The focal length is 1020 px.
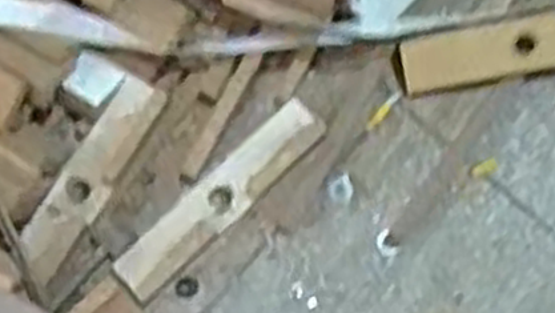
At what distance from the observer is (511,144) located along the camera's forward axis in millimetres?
1244

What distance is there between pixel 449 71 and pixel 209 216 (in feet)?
1.12

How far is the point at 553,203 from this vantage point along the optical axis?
1226 millimetres

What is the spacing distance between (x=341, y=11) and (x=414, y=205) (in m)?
0.25

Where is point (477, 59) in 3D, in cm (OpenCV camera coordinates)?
(24.6, -12.0, 124.0)

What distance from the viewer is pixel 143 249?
1.23 metres

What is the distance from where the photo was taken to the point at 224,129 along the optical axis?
125.2 cm

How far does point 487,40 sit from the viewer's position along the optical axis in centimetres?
124.2

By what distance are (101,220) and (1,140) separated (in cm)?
14.9

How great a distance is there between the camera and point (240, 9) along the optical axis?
1.24 m

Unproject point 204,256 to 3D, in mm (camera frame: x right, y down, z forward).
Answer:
(-88, 121, 1241)

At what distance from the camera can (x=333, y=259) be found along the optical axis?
4.054 feet

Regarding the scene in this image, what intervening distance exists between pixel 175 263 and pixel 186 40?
269 millimetres

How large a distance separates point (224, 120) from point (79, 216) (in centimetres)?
20.8

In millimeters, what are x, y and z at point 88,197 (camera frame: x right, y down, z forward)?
(-227, 50, 1244)

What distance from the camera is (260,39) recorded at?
4.078 ft

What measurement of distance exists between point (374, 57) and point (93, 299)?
443mm

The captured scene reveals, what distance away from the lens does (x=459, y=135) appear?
1244 millimetres
